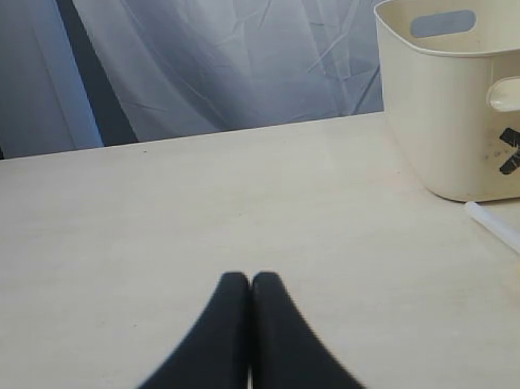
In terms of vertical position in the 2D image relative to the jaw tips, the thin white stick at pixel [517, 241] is further up.
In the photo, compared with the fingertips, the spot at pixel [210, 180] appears higher.
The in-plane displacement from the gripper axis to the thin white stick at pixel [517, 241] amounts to 0.209 m to the right and 0.125 m down.
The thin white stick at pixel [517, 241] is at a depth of 0.411 m.
